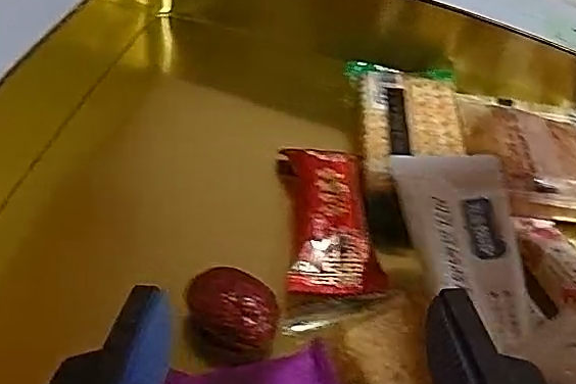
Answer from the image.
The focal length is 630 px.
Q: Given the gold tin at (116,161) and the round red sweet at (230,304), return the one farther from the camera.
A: The farther one is the gold tin.
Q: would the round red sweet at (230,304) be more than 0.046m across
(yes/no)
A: No.
